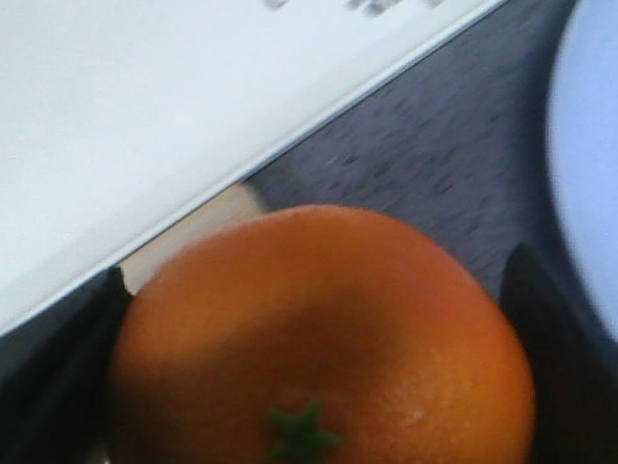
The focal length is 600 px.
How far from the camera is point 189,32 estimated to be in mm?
236

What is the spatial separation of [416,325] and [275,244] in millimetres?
25

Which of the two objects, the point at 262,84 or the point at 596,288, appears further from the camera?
the point at 262,84

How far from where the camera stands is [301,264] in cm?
9.0

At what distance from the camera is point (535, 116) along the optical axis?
223 mm

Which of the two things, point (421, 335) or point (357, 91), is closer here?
point (421, 335)

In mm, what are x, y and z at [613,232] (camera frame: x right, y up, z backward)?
(103, 0, -202)

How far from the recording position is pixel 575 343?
88 mm

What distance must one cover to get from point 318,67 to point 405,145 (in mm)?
45

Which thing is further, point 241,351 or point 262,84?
point 262,84

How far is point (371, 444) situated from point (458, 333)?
20 mm

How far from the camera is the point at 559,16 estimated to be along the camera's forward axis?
0.764 feet

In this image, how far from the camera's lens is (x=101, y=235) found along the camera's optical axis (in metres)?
0.214

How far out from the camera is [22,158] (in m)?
0.225

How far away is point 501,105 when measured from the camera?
22.4 centimetres

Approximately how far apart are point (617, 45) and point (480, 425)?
18.7 cm

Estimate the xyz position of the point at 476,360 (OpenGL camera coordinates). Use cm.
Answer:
(2.3, -1.8, -8.5)
